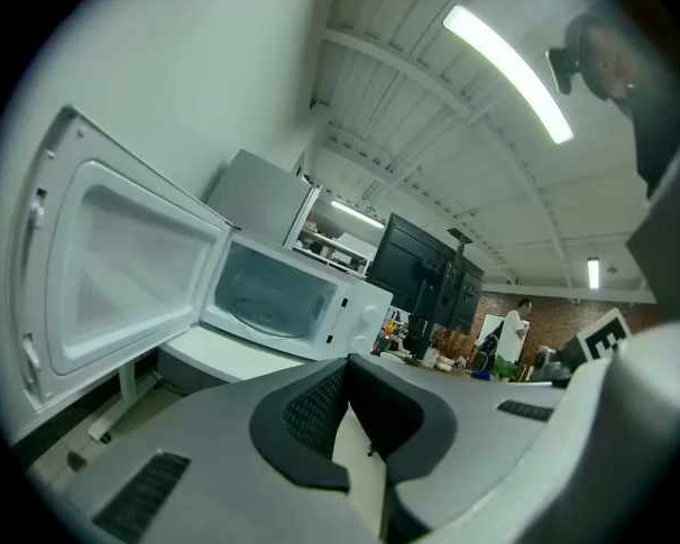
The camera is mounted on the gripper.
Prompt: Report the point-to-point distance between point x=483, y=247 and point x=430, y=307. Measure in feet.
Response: 10.2 ft

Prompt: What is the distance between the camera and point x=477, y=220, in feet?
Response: 8.2 ft

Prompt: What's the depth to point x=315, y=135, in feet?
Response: 5.5 ft

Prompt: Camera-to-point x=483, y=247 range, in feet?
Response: 9.9 ft

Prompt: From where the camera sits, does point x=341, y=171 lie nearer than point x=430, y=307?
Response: no

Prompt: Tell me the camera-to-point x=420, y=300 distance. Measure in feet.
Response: 4.1 ft

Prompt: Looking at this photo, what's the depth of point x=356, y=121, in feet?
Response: 5.8 ft

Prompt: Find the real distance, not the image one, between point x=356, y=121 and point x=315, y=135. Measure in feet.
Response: 1.9 ft

